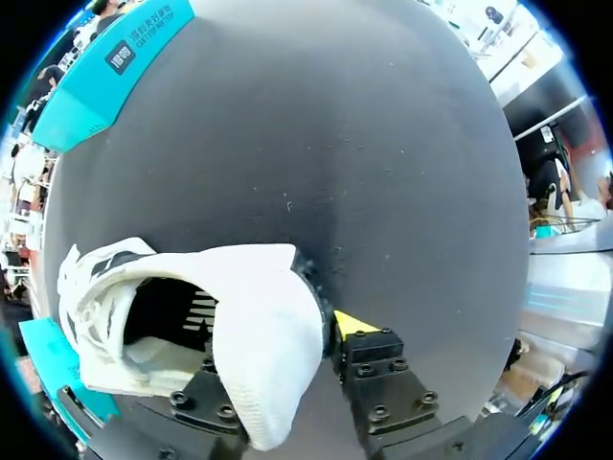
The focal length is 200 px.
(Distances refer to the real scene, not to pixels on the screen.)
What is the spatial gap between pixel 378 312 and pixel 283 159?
15.0 centimetres

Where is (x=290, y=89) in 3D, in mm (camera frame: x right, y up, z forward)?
(-14, 148, 168)

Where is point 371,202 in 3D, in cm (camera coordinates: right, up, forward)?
(5.4, 2.6, 15.8)

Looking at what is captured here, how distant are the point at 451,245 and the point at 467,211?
45mm

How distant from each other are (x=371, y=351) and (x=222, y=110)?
228 mm

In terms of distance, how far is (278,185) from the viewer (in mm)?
160

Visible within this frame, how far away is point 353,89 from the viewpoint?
0.552 ft

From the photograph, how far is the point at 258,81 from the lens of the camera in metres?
0.170

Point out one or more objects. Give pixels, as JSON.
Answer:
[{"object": "white shoe", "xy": [249, 317]}]

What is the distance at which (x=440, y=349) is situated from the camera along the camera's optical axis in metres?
0.147

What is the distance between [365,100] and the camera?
167 millimetres

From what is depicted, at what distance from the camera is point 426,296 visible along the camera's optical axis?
152 mm

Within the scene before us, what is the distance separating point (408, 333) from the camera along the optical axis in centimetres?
14.9

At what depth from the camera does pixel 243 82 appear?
0.559 ft
